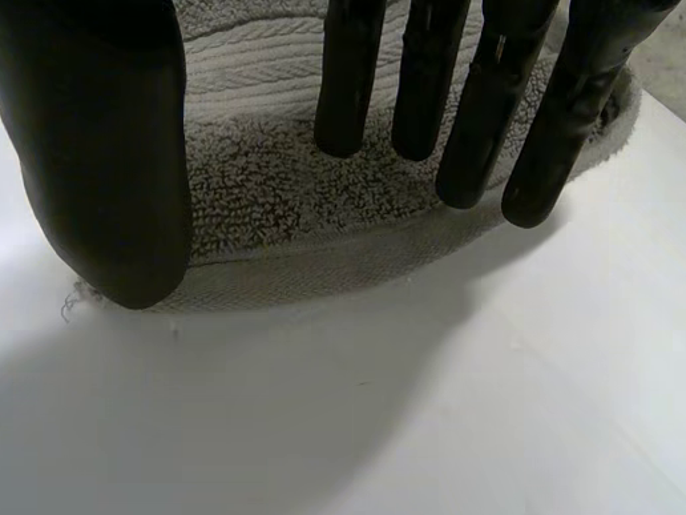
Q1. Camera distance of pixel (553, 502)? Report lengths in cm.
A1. 13.9 centimetres.

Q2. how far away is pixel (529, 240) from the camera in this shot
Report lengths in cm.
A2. 21.6 centimetres.

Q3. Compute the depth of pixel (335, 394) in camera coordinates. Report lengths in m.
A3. 0.132 metres.

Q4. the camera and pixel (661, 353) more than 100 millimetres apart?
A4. Yep.

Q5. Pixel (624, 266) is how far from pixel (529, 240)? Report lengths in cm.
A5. 5.9 centimetres.

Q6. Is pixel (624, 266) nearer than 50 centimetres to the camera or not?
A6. Yep.

